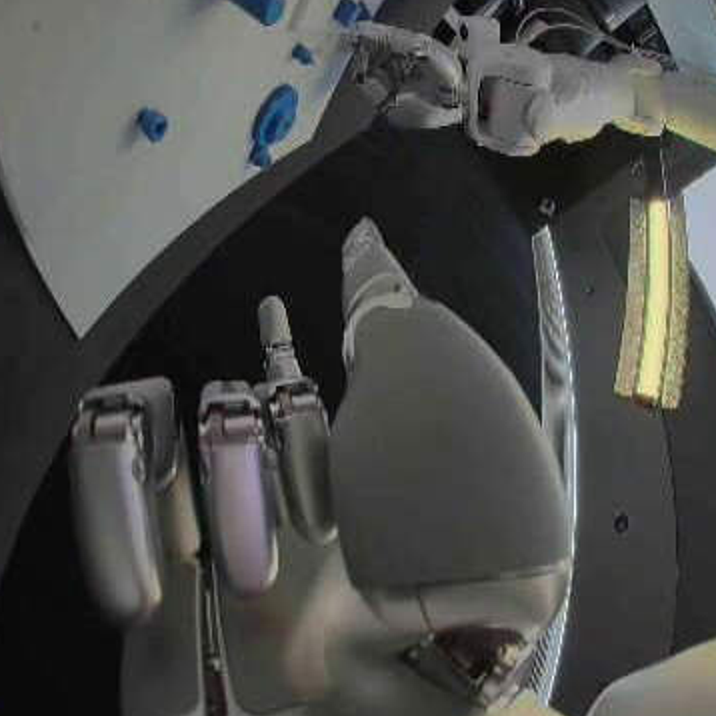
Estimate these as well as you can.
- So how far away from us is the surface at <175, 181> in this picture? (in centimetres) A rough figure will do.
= 17
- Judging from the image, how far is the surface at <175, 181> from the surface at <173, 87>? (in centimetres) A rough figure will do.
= 8
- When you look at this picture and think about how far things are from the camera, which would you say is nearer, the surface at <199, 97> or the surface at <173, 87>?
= surface at <173, 87>
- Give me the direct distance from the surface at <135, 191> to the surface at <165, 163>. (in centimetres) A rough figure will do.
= 3
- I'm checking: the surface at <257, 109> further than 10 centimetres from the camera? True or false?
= True
